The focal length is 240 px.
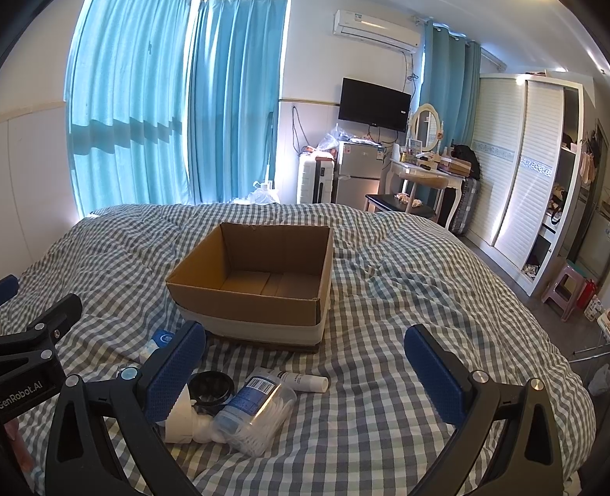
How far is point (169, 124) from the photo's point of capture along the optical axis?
1573 millimetres

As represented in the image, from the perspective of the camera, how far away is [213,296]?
28.6cm

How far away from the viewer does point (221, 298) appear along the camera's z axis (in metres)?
0.28

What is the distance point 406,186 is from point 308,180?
89.4 centimetres

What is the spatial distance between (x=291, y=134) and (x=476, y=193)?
2133mm

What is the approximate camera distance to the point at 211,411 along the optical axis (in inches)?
8.60

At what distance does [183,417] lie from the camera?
0.582 feet

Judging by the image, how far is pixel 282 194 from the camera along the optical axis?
245.9cm

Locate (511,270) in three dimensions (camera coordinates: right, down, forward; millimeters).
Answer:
(2117, 214, 1763)

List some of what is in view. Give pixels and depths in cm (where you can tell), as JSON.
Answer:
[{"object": "clear cotton swab tub", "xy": [256, 413]}, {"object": "box", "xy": [252, 301], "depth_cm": 27.8}]

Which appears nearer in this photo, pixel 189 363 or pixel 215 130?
pixel 189 363

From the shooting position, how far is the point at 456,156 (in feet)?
7.13

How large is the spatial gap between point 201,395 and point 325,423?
174 millimetres

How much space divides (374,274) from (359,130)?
6.861ft

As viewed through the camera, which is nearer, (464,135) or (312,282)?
(312,282)

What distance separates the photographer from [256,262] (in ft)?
1.56

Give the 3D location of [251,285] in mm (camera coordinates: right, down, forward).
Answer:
(-103, 71, 452)

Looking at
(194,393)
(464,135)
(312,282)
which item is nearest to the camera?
(194,393)
